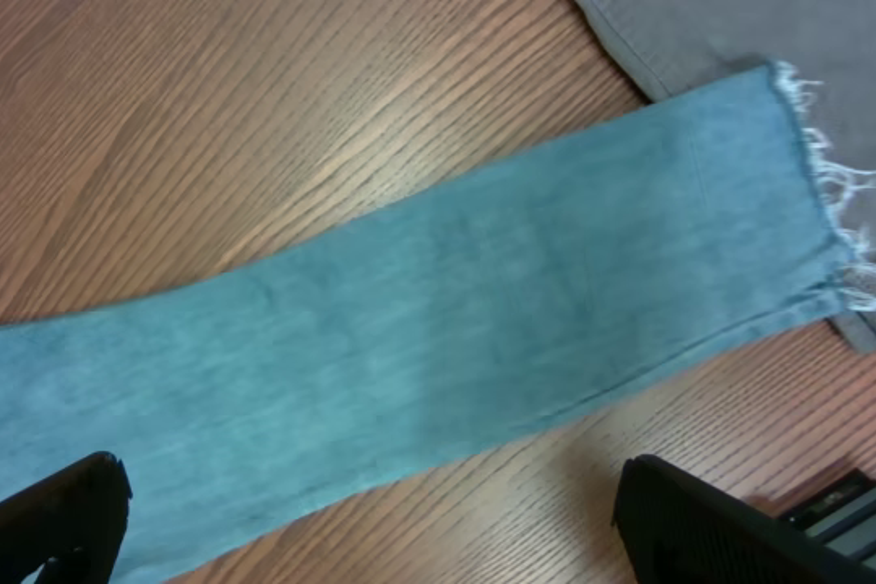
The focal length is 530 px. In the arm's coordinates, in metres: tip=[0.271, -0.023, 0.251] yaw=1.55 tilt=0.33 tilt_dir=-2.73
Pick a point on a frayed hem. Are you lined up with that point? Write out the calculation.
Frayed hem: pixel (842, 180)
Going straight down, the gripper lands at: (429, 293)
Error right in the image ≈ 0.228 m
Error up in the image ≈ 0.073 m
Image right, in the arm's axes = (cos(yaw), sin(yaw)) = (cos(1.55), sin(1.55)) = (0.021, 1.000)
Image up, in the arm's axes = (-sin(yaw), cos(yaw)) = (-1.000, 0.021)
Move = error right × image right + error up × image up = 0.228 × (0.021, 1.000) + 0.073 × (-1.000, 0.021) = (-0.068, 0.230) m
Target = tip + move = (0.271, -0.023) + (-0.068, 0.230) = (0.203, 0.207) m
Length of the move = √((-0.068)² + 0.230²) = 0.240 m
Lined up (within 0.02 m)? 0.240 ≥ 0.02, so no
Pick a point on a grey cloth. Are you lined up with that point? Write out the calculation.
Grey cloth: pixel (680, 42)
Going straight down, the gripper lands at: (429, 293)
Error right in the image ≈ 0.137 m
Error up in the image ≈ 0.149 m
Image right, in the arm's axes = (cos(yaw), sin(yaw)) = (cos(1.55), sin(1.55)) = (0.021, 1.000)
Image up, in the arm's axes = (-sin(yaw), cos(yaw)) = (-1.000, 0.021)
Move = error right × image right + error up × image up = 0.137 × (0.021, 1.000) + 0.149 × (-1.000, 0.021) = (-0.146, 0.140) m
Target = tip + move = (0.271, -0.023) + (-0.146, 0.140) = (0.125, 0.117) m
Length of the move = √((-0.146)² + 0.140²) = 0.202 m
Lined up (within 0.02 m)? 0.202 ≥ 0.02, so no
